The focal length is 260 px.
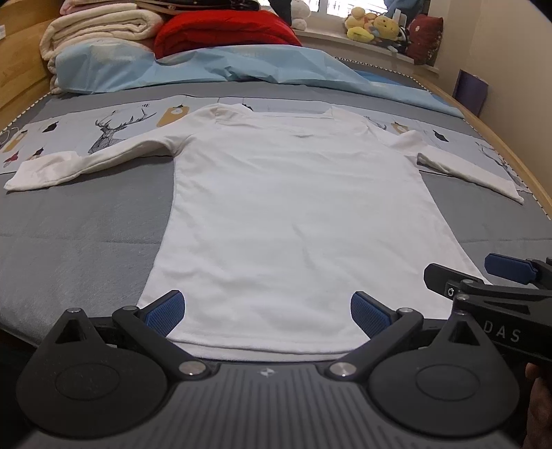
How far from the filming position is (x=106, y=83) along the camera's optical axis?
692mm

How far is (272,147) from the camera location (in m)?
0.464

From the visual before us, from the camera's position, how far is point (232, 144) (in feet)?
1.505

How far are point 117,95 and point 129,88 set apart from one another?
7.3 cm

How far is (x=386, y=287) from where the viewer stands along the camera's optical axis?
275mm

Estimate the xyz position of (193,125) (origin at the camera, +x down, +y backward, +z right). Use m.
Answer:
(-0.230, -0.502, -0.168)

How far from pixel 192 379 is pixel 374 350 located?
5.2 cm

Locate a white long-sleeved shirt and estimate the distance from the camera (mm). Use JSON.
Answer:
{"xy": [293, 214], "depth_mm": 342}

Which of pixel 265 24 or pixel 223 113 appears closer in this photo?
pixel 223 113

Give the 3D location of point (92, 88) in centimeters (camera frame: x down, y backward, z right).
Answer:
(-54.9, -68.7, -68.3)

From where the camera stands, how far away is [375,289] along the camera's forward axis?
10.69 inches

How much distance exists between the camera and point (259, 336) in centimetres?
23.3

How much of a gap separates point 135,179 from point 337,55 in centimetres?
136.0

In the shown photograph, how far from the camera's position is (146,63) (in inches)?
28.71

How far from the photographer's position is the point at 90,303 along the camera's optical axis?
0.229 meters

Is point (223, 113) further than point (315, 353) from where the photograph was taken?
Yes

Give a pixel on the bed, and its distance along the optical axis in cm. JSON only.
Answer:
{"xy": [79, 241], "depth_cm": 28.0}

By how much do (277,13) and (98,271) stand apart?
3.868 feet

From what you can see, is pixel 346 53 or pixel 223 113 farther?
pixel 346 53
